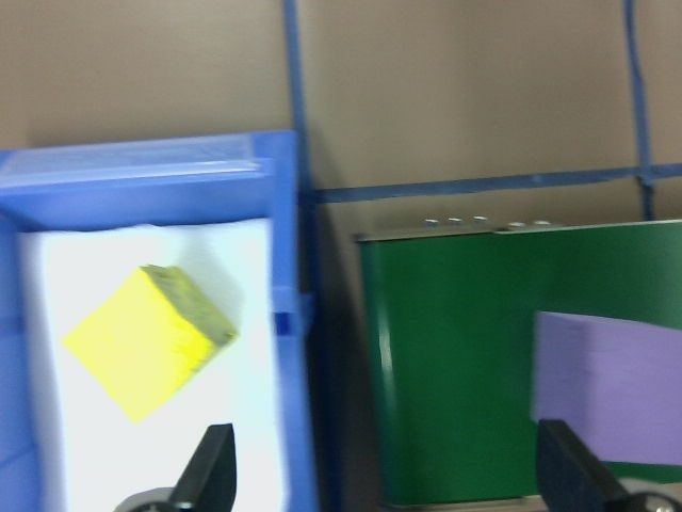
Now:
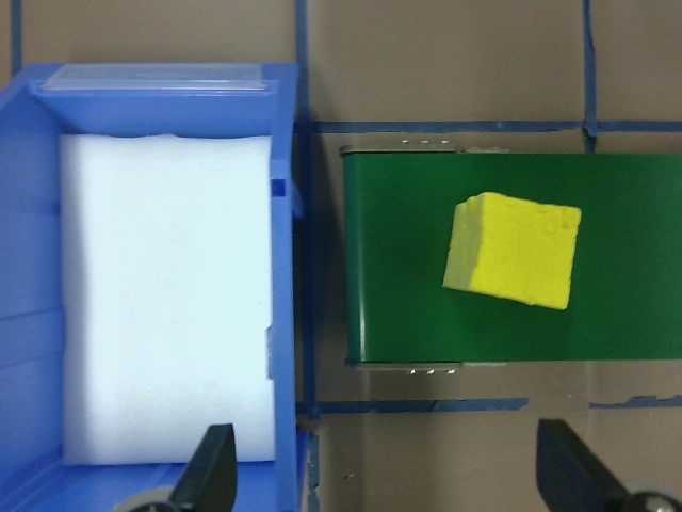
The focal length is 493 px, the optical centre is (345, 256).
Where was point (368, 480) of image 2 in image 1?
out of view
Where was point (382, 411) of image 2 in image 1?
out of view
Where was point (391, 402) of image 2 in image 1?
out of view
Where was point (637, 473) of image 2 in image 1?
out of view
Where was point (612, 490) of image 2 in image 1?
on the gripper
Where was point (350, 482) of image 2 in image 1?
out of view
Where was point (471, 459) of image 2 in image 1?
out of view
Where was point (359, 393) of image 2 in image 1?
out of view
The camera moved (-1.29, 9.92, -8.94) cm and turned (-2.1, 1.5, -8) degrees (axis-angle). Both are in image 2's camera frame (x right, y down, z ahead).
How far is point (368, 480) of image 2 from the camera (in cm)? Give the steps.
Same point in image 1: out of view, so can't triangulate
Depth ≈ 45.1 cm
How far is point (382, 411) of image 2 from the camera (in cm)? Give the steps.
Same point in image 1: out of view, so can't triangulate
Depth ≈ 44.6 cm
